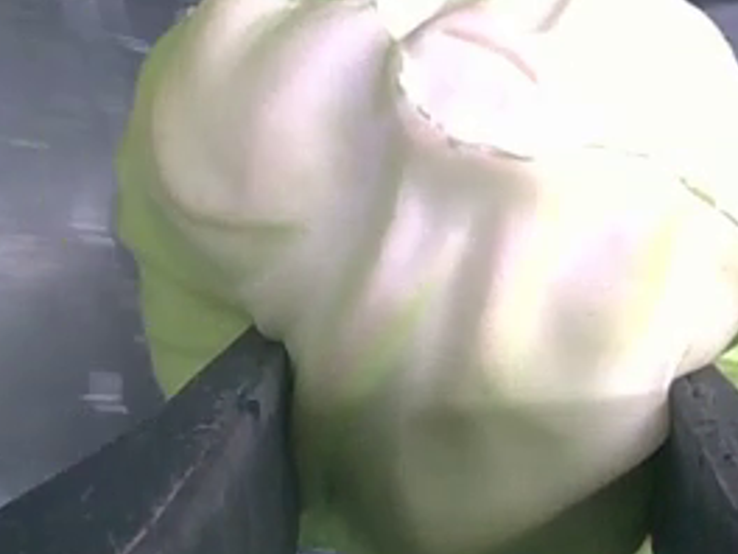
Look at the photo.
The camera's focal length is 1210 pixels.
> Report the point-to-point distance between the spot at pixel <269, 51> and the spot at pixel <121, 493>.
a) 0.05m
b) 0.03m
a) 0.05m
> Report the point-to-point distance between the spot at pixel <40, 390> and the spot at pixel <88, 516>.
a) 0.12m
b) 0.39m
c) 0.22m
b) 0.39m
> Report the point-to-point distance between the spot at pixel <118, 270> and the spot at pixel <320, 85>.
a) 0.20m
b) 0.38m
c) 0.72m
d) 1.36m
b) 0.38m
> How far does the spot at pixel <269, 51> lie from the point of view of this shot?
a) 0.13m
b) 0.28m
a) 0.13m
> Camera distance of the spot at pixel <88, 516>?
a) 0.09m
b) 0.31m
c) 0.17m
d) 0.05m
a) 0.09m
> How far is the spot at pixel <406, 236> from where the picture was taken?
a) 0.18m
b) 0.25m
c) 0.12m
c) 0.12m
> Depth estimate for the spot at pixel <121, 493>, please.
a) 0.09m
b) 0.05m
a) 0.09m
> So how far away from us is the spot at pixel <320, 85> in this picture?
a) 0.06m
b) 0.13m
b) 0.13m
